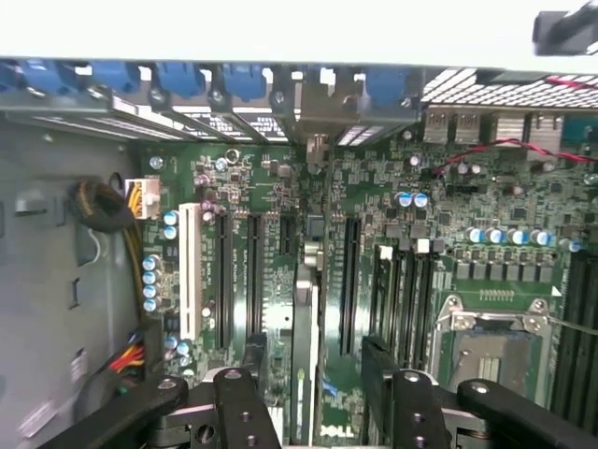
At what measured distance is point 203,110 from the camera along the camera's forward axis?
0.423ft

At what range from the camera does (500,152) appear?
8.75 inches

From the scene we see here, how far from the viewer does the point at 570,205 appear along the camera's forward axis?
0.228 m

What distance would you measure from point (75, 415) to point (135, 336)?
0.170 ft

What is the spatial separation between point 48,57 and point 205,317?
0.626 ft

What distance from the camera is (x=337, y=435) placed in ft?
0.833

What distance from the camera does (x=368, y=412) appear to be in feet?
0.823

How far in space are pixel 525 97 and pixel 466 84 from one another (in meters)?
0.042

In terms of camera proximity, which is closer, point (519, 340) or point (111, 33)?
point (111, 33)

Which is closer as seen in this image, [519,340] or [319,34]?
[319,34]

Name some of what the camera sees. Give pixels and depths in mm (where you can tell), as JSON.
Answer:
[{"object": "CPU socket", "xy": [490, 352], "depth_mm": 240}, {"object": "green motherboard", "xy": [467, 271], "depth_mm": 230}, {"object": "gpu", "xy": [305, 317]}]

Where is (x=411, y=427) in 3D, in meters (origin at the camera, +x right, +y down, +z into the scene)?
(0.024, 0.042, 0.078)

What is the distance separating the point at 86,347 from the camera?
7.77 inches

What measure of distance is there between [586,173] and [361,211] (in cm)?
14.0

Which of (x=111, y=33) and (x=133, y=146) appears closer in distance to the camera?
(x=111, y=33)

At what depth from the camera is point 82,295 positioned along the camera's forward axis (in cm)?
19.3

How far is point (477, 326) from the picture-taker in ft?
0.782

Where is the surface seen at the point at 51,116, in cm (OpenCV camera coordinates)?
(-9.1, -4.1, 13.4)
